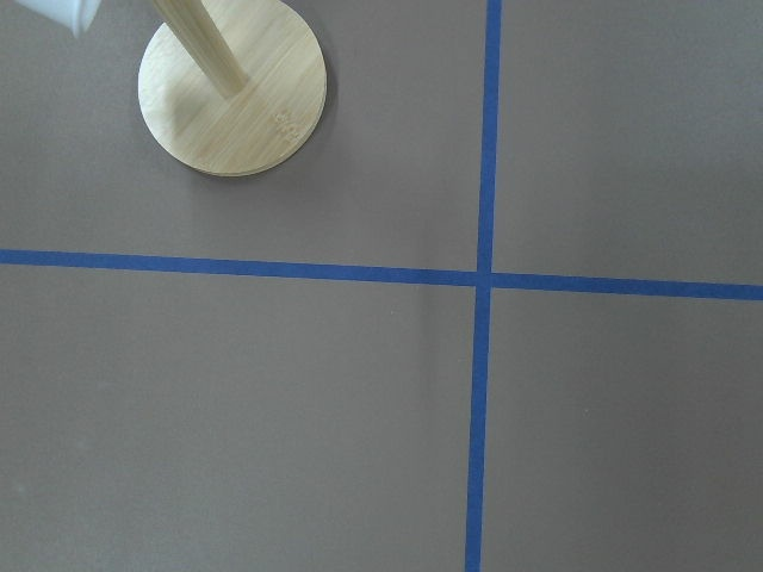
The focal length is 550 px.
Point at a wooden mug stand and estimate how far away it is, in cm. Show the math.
Position in the image: (231, 78)
Opposite edges: (138, 88), (326, 88)
Size in the image = 326 - 138 = 188 px
True size ≈ 12.7 cm
Distance = focal length × true size / size in the image = 550 × 12.7 / 188 = 37.2 cm
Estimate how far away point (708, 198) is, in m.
0.366
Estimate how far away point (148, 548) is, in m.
0.363
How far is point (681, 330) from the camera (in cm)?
36.0
